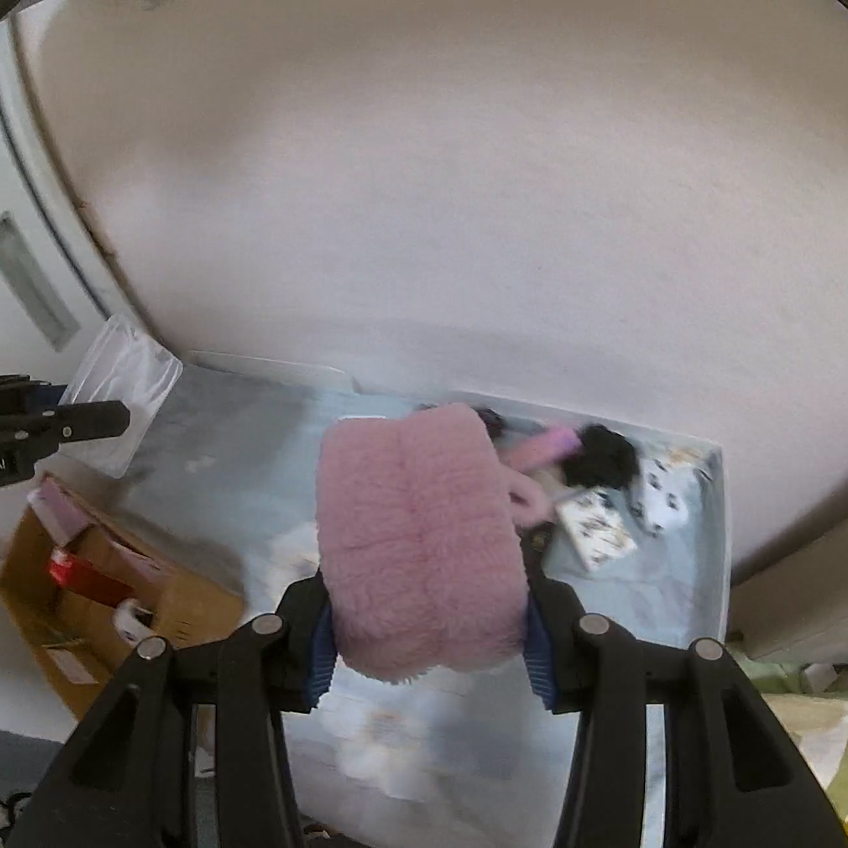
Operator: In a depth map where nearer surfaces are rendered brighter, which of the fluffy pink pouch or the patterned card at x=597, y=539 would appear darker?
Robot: The patterned card.
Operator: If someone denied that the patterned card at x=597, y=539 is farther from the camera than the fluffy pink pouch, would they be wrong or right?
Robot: Wrong.
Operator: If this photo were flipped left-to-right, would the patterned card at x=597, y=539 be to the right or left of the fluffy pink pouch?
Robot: Left.
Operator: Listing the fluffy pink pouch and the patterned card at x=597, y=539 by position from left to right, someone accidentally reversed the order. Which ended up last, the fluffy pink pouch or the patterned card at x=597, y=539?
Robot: The fluffy pink pouch.
